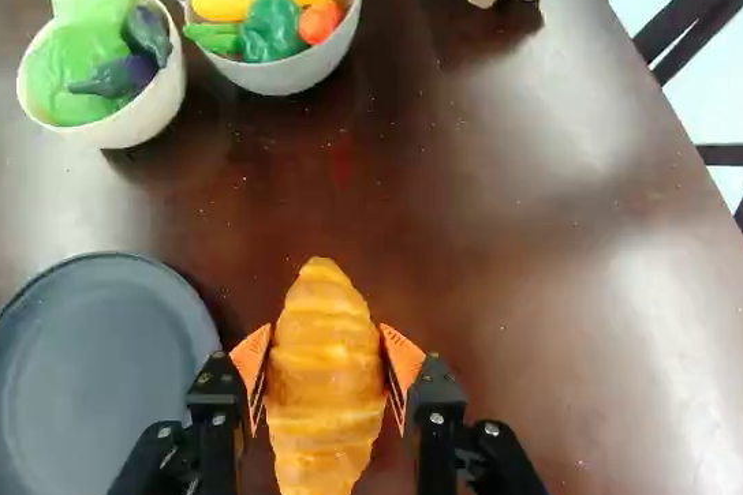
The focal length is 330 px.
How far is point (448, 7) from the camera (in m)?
0.34
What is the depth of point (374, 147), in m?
0.32
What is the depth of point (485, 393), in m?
0.26
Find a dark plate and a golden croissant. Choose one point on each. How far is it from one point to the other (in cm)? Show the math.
Dark plate: pixel (92, 356), depth ≈ 30.2 cm
Golden croissant: pixel (327, 393), depth ≈ 15.5 cm
Difference across the image ≈ 21.9 cm
Depth difference = 30.2 - 15.5 = 14.7 cm
Total distance = √(difference across the image² + depth difference²) = √(21.9² + 14.7²) = 26.4 cm
